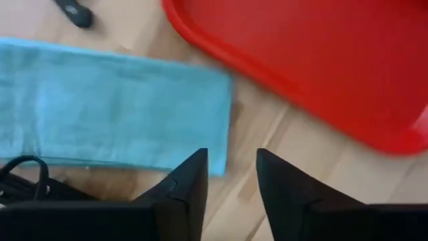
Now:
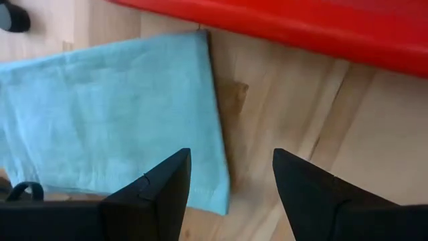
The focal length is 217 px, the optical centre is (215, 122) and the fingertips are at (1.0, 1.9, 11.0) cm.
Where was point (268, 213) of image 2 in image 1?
[240, 179]
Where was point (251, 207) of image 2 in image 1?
[231, 175]
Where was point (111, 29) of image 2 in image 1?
[168, 52]
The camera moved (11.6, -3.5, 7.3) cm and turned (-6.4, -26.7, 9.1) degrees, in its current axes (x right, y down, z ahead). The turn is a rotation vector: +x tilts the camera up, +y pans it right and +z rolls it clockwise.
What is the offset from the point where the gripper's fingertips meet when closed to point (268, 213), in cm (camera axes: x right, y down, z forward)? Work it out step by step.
In image 1: (240, 179)
Lens distortion: small
With the camera's turn undone = (240, 179) rotated by (6.4, 26.7, -9.1) degrees = (364, 147)
Shift in x = 364 - 268 = 96 px
Pixels from centre = 364 - 215 = 149 px
Depth = (focal length × move right - pixels from centre × move ahead) / shift = (217 × 11.6 - 149 × 7.3) / 96 = (2517.2 - 1087.7) / 96 = 1429.5 / 96 = 14.9 cm
Right of the camera = (x - centre x) × depth / focal length = (268 - 215) × 14.9 / 217 = 3.6 cm
Down from the camera = (y - centre y) × depth / focal length = (213 - 122) × 14.9 / 217 = 6.2 cm
Offset = (right, down, depth) - fingertips = (3.6, 6.2, 14.9) - (1.0, 1.9, 11.0) = (2.6, 4.3, 3.9) cm
Between the fingers? no
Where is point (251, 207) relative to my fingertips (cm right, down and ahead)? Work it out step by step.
In image 1: (231, 175)
Lens distortion: small
With the camera's turn undone = (231, 175) rotated by (6.4, 26.7, -9.1) degrees = (351, 144)
Shift in x = 351 - 251 = 100 px
Pixels from centre = 351 - 215 = 136 px
Depth = (focal length × move right - pixels from centre × move ahead) / shift = (217 × 11.6 - 136 × 7.3) / 100 = (2517.2 - 992.8) / 100 = 1524.4 / 100 = 15.2 cm
Right of the camera = (x - centre x) × depth / focal length = (251 - 215) × 15.2 / 217 = 2.5 cm
Down from the camera = (y - centre y) × depth / focal length = (207 - 122) × 15.2 / 217 = 6.0 cm
Offset = (right, down, depth) - fingertips = (2.5, 6.0, 15.2) - (1.0, 1.9, 11.0) = (1.5, 4.1, 4.2) cm
Between the fingers? no
